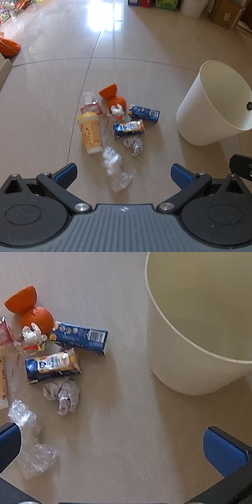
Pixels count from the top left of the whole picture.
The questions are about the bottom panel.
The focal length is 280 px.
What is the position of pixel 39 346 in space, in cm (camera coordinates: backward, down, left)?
(-56.4, -6.4, 17.8)

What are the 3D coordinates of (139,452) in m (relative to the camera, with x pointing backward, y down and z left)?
(-0.545, 0.146, -0.026)

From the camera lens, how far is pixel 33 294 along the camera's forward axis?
0.59 meters

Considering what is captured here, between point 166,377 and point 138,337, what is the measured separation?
13.2 cm

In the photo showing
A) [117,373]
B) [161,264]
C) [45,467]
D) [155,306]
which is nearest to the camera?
[155,306]

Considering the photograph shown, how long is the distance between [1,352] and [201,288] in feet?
1.44

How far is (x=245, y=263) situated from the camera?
434 millimetres

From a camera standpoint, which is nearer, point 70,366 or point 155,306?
point 155,306

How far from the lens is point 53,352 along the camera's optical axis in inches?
23.73

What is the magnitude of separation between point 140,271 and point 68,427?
1.347 ft

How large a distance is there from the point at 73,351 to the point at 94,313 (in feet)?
0.42

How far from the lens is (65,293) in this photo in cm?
64.8

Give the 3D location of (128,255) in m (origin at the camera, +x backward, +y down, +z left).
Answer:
(-0.684, -0.315, -0.007)

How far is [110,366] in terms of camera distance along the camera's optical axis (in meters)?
0.59

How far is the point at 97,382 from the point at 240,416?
314 mm

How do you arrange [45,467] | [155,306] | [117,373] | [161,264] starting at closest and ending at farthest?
[155,306] < [161,264] < [45,467] < [117,373]

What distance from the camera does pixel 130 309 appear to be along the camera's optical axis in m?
0.64

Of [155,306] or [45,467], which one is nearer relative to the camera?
[155,306]

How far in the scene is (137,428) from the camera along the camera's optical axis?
56.0 centimetres

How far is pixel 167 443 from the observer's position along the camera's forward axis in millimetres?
552

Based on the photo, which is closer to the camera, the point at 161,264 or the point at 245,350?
the point at 161,264

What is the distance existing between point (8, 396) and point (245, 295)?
1.719ft

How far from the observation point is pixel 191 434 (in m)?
0.56
